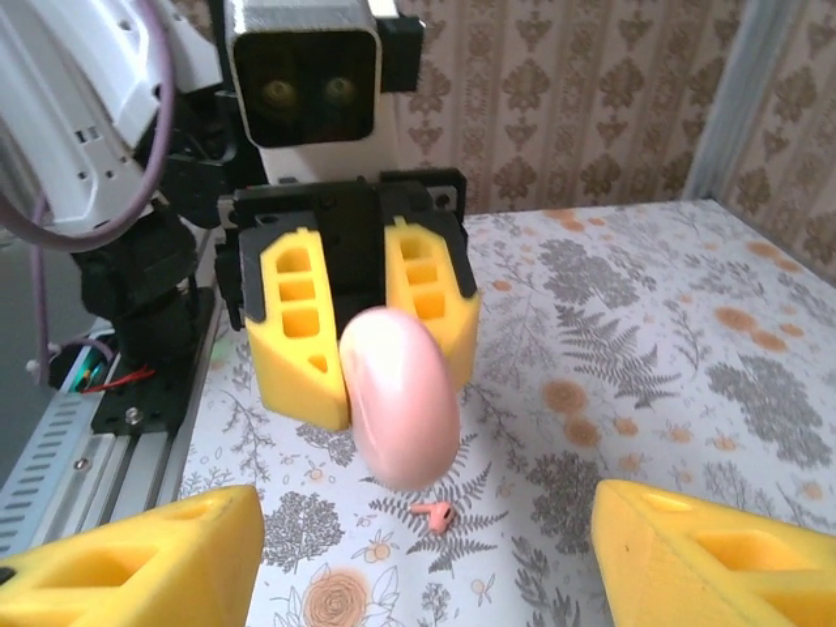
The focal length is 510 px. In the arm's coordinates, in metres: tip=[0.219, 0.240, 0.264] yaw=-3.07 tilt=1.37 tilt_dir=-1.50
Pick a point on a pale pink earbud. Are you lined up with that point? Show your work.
Pale pink earbud: pixel (442, 512)
Spot straight below the gripper: below the picture
Offset right in the picture ≈ 0.021 m
Offset up in the picture ≈ 0.147 m
Picture right, in the arm's axes = (cos(yaw), sin(yaw)) = (cos(-3.07), sin(-3.07)) = (-0.997, -0.072)
Picture up, in the arm's axes = (-sin(yaw), cos(yaw)) = (0.072, -0.997)
Move = offset right * picture right + offset up * picture up = 0.021 * (-0.997, -0.072) + 0.147 * (0.072, -0.997) = (-0.010, -0.148) m
Target = tip + move = (0.219, 0.240) + (-0.010, -0.148) = (0.209, 0.092) m
Distance to move = sqrt((-0.010)^2 + (-0.148)^2) = 0.148 m
Lined up (within 0.02 m)? 0.148 >= 0.02, so no
